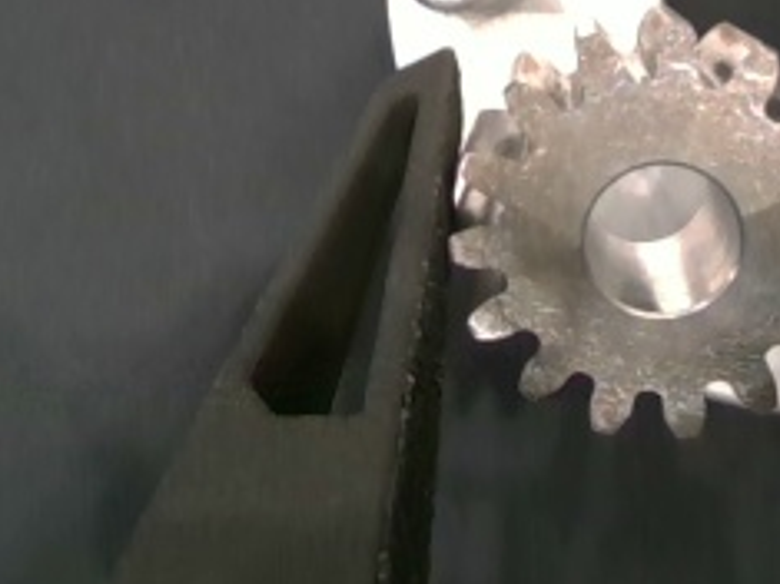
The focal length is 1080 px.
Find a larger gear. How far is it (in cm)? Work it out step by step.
Position in the image: (708, 243)
Endpoints: (589, 377), (750, 38)
Span in pixels = sqrt((750 - 589)**2 + (377 - 38)**2) = 375 px
Real span ~ 3.6 cm
Depth = focal length * real span / span in pixels = 1080 * 3.6 / 375 = 10.4 cm
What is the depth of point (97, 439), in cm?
20.2
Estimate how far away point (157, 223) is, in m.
0.20
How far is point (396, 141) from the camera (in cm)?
10.6
